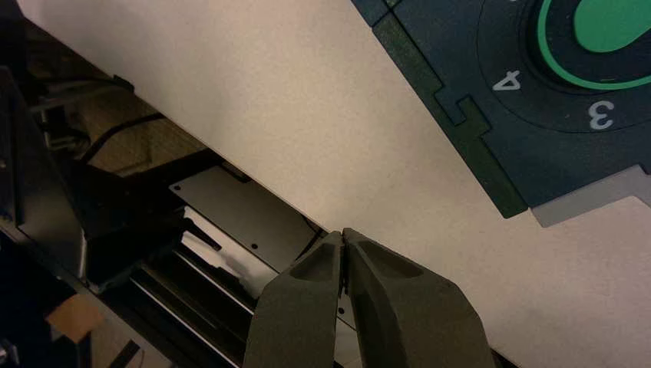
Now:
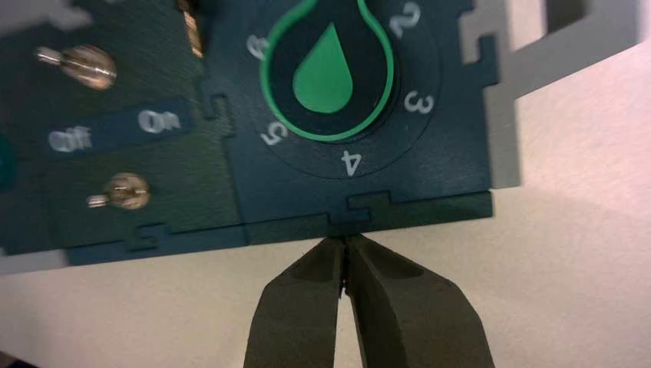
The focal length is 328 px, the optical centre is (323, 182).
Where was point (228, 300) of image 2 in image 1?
hidden
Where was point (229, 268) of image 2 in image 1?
hidden
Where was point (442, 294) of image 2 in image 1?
on the gripper
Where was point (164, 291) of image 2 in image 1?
[380, 81]
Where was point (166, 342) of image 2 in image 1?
[359, 145]
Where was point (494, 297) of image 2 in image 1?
out of view
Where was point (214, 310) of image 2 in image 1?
hidden
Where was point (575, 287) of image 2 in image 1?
out of view
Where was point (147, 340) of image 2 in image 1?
[338, 139]
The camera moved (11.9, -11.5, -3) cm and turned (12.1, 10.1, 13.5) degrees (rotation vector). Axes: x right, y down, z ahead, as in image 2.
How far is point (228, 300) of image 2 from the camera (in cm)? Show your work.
In image 1: hidden, so can't triangulate
Depth by eye: about 26.0 cm
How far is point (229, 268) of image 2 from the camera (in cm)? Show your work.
In image 1: hidden, so can't triangulate
Depth by eye: about 25.2 cm
